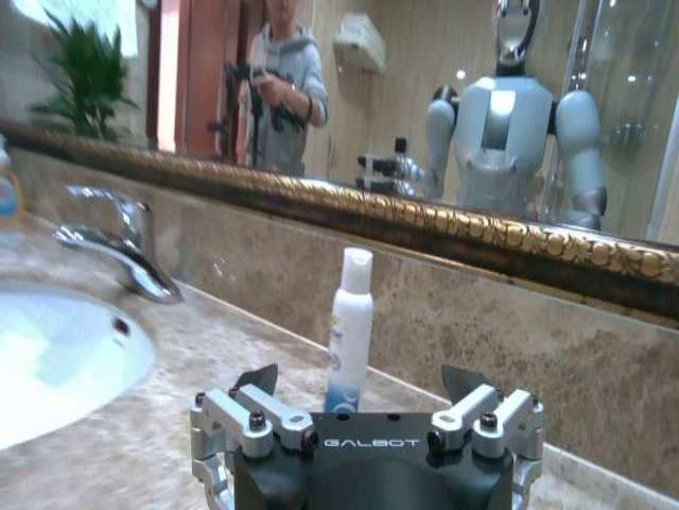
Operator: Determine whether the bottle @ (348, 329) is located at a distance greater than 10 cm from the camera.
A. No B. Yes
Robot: B.
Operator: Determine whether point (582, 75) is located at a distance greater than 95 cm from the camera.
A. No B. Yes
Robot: B.
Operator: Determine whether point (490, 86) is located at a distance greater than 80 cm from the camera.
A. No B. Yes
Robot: B.
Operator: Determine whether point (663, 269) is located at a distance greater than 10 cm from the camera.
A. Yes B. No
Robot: A.
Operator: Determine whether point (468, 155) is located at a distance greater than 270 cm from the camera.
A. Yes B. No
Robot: B.
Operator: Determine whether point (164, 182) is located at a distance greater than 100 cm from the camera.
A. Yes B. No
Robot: B.
